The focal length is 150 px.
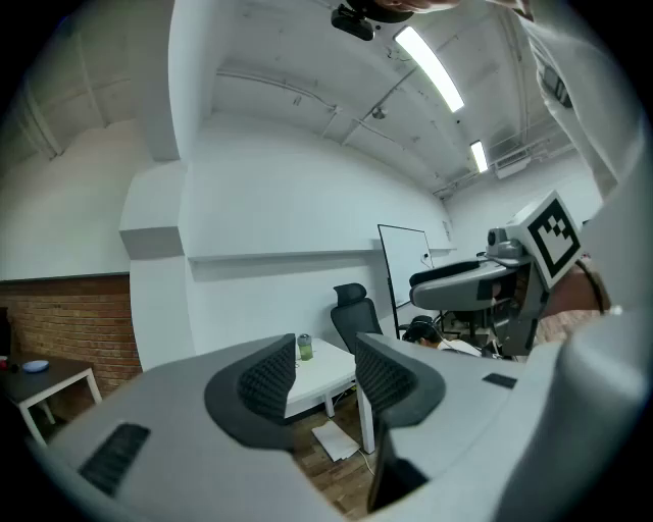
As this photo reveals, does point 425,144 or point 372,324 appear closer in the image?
point 372,324

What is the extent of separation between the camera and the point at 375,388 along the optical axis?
7.7cm

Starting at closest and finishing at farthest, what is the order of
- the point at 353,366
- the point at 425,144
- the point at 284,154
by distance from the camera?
the point at 353,366, the point at 284,154, the point at 425,144

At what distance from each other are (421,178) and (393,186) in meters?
1.42

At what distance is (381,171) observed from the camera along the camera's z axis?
7.476 feet

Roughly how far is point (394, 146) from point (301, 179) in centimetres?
189.0

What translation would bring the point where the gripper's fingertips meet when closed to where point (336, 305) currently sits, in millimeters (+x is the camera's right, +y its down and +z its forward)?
(79, 391, 1347)

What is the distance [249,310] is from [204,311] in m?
0.33

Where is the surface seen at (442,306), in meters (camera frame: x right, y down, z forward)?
(0.106, 0.043, 0.119)

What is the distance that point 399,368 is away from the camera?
0.06 meters

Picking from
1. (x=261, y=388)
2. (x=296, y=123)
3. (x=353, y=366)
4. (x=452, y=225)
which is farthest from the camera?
(x=452, y=225)

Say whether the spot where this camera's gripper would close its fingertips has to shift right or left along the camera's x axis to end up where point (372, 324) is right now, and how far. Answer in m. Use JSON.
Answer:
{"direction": "right", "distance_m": 0.391}

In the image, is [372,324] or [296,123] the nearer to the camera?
[372,324]

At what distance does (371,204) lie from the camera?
6.166ft

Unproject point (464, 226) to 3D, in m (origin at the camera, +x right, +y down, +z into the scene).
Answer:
(3.909, -0.936, 3.476)

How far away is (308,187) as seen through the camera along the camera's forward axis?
142.5 centimetres

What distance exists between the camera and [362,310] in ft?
4.20

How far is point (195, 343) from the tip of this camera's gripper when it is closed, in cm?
111.5

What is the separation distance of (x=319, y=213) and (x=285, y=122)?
1.32 meters

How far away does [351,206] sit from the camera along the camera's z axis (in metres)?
1.67

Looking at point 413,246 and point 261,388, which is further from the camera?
point 413,246

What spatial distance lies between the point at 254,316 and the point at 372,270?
1.36 m

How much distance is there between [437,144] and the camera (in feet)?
7.01

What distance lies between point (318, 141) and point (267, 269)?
1.72 m

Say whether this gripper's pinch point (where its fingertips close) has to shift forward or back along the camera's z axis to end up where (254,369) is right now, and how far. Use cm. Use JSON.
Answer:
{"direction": "back", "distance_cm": 4.2}

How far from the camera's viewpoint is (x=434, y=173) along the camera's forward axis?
8.760 feet

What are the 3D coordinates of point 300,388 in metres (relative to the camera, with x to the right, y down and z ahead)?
(-0.117, 0.567, 0.552)
